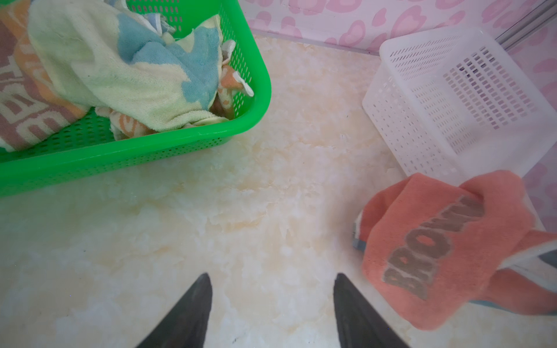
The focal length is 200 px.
- Suppose the photo fades out column by column, beginning on the left. Is the pale yellow-green towel located at (99, 68) gone before the middle of the picture?
A) no
B) yes
- B
- If the pale yellow-green towel located at (99, 68) gets towed away from the middle of the image, which side goes first, left or right?
A) right
B) left
- B
- A person stands in front of the camera, facing it. Which of their hands, right or left, is farther from the green basket located at (135, 153)?
A) left
B) right
- A
